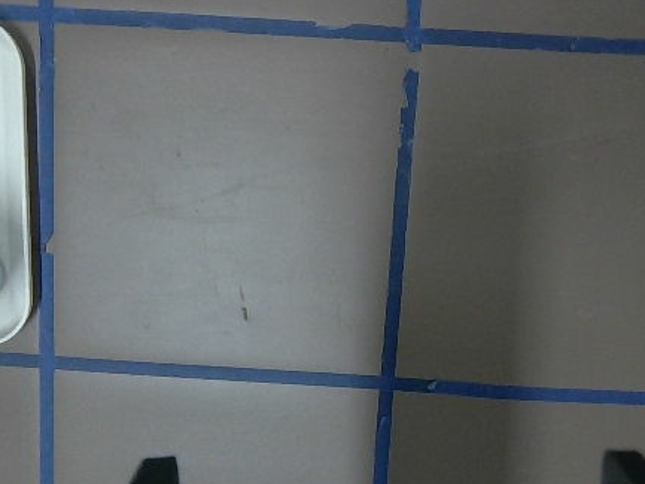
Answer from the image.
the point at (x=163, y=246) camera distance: 18.7 inches
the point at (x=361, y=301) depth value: 18.8 inches
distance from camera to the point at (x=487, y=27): 17.3 inches
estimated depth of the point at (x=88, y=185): 18.5 inches
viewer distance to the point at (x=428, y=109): 17.7 inches
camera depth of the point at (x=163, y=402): 19.6 inches
